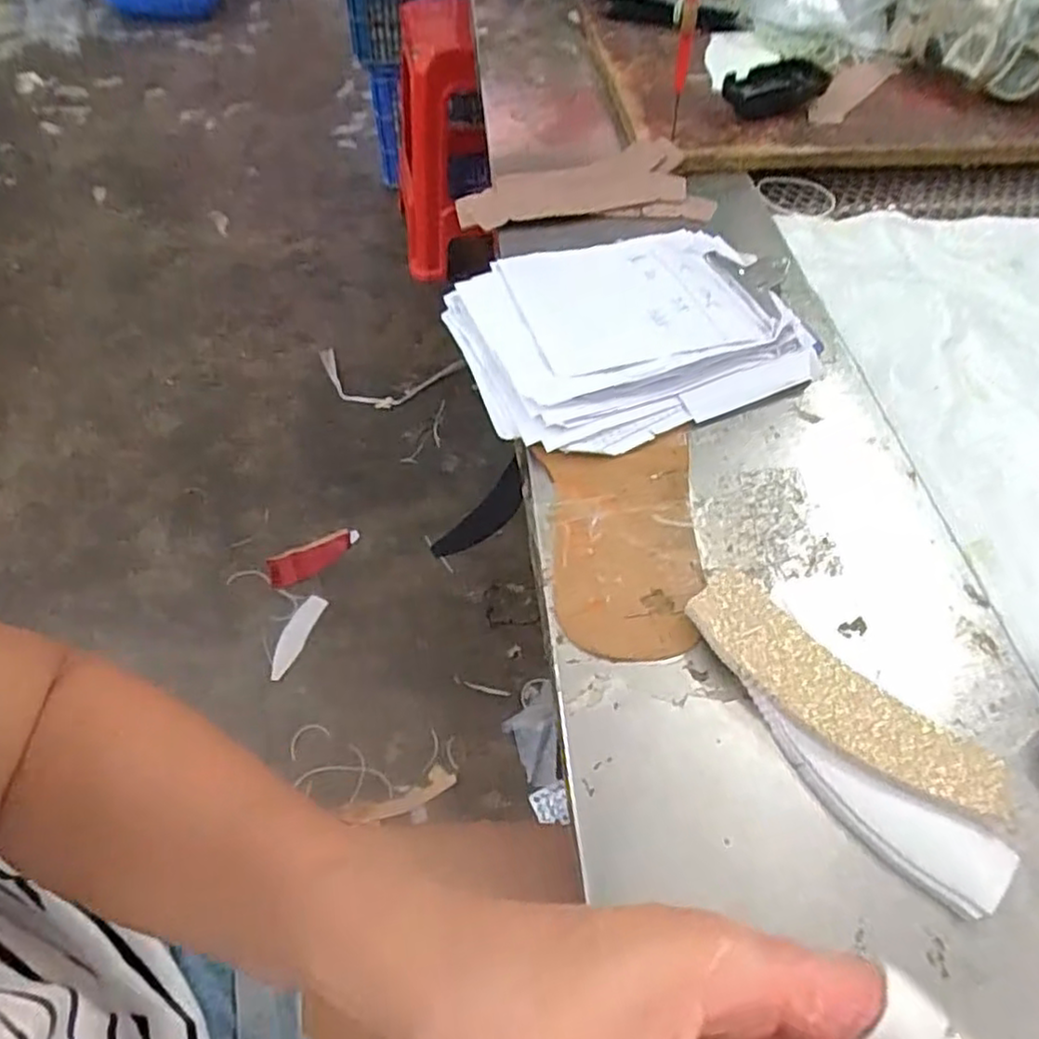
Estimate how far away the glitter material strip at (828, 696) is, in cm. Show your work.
Edges: (695, 594), (1005, 818)
True span: about 17.9 cm
Span in pixels = sqrt((1005 - 695)^2 + (818 - 594)^2) = 382 px
Focal length: about 700 px
Depth = focal length * true span / span in pixels = 700 * 17.9 / 382 = 32.8 cm
